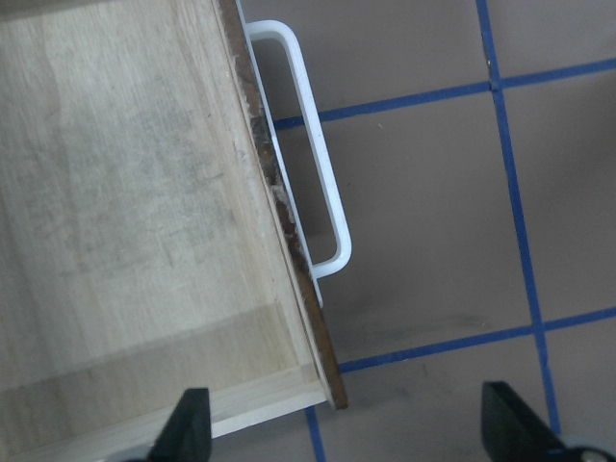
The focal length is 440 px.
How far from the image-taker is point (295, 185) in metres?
0.425

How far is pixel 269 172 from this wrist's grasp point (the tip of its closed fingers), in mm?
149

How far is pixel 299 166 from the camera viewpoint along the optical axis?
1.389ft

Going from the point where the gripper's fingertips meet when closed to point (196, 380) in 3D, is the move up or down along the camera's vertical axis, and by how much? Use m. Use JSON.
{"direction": "down", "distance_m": 0.049}

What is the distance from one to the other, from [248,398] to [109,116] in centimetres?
21.3

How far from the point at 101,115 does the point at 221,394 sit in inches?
8.28

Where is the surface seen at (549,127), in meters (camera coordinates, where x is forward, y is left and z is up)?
(0.429, -0.228, 0.097)

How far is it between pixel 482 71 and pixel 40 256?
40.4cm

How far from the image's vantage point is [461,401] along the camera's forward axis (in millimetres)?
444

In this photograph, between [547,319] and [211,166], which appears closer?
[211,166]

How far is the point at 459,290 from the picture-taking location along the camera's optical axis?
1.432 feet

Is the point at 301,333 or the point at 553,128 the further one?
the point at 553,128

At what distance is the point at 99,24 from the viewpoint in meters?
0.298

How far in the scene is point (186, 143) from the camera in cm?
31.0

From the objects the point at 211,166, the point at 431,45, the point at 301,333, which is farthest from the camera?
the point at 431,45

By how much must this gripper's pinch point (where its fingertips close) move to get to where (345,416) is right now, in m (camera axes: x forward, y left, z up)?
(0.282, -0.020, -0.127)

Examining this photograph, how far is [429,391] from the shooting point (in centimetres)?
44.2

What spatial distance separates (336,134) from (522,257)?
0.218 metres

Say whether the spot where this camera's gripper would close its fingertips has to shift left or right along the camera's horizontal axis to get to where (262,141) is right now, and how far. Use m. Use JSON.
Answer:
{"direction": "left", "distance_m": 0.041}

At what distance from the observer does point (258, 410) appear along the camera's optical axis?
28.1cm

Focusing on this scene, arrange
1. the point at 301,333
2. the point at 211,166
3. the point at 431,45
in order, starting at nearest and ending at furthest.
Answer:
the point at 301,333, the point at 211,166, the point at 431,45

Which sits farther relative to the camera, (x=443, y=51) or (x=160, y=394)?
(x=443, y=51)

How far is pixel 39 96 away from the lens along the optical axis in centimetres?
29.7

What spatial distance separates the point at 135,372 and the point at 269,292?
109 millimetres

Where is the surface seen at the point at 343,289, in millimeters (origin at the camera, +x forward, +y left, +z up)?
(433, -29, -59)

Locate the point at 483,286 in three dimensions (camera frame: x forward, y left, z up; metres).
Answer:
(0.437, -0.167, -0.057)

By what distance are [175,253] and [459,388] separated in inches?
12.20
